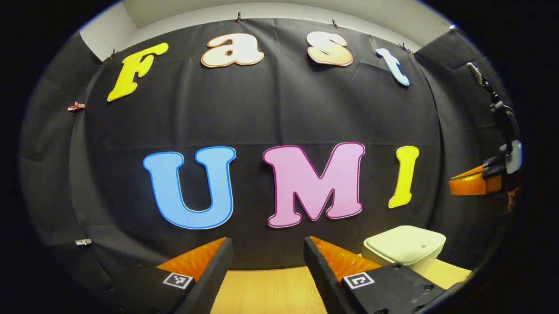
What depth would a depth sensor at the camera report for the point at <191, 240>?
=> 18.2 inches.
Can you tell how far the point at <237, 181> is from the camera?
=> 18.4 inches.
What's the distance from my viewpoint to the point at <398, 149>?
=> 20.9 inches.
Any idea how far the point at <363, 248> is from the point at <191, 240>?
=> 21.7 inches.
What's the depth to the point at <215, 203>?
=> 17.7 inches.
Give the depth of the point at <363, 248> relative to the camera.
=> 13.9 inches.
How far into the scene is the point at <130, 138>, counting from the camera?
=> 16.7 inches.
